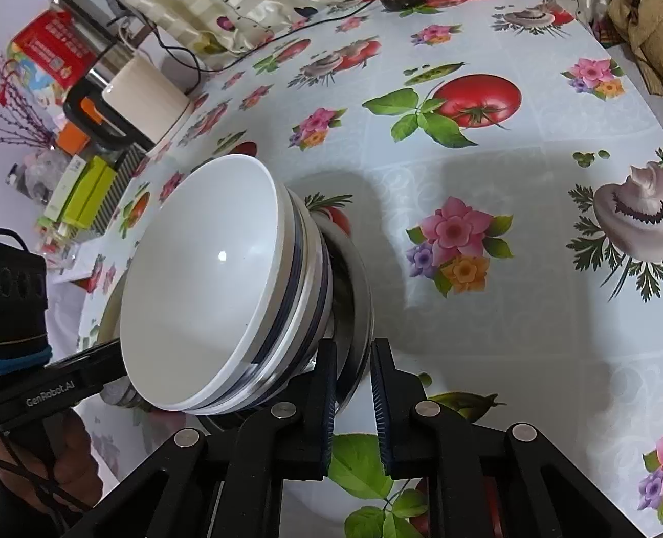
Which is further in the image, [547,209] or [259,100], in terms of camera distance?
[259,100]

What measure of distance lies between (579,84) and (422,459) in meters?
0.252

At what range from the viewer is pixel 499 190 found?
154mm

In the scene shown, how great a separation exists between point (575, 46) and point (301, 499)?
388mm

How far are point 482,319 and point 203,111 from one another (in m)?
0.548

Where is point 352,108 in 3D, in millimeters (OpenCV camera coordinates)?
(17, -141, 250)

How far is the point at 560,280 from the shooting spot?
0.120 meters

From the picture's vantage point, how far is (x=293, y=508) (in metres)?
0.140

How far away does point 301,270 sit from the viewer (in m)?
0.100

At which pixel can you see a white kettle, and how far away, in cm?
(145, 98), 44.1 cm

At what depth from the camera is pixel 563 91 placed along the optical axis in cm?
15.1

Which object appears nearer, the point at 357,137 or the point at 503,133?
the point at 503,133

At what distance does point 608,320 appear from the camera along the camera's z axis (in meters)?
0.100

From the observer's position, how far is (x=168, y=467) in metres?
0.054

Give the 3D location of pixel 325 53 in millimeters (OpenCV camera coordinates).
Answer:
(-12, -279, 339)

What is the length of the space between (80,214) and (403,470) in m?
0.738

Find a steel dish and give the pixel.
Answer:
(357,277)

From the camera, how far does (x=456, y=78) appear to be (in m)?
0.205

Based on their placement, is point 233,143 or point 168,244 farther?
point 233,143
